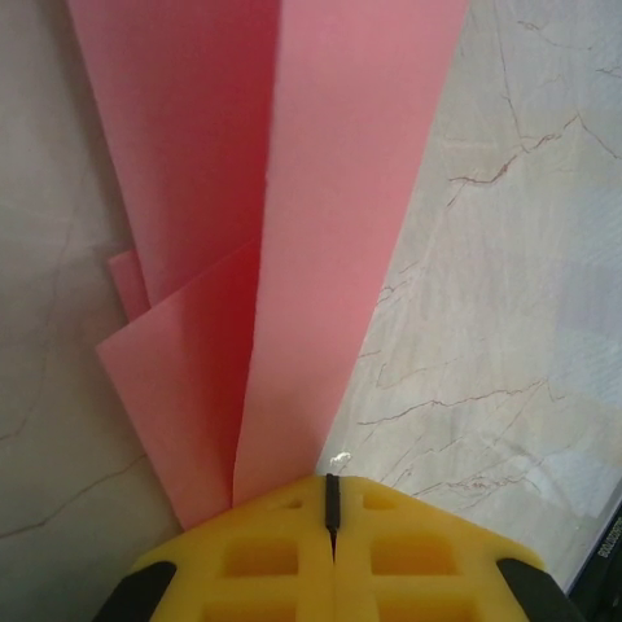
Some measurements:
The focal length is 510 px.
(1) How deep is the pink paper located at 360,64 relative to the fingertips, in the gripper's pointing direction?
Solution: 1.8 cm
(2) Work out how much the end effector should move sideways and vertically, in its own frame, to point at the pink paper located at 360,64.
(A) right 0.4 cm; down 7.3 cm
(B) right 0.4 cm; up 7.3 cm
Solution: B
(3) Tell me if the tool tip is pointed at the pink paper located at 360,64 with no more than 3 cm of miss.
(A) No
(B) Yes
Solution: A
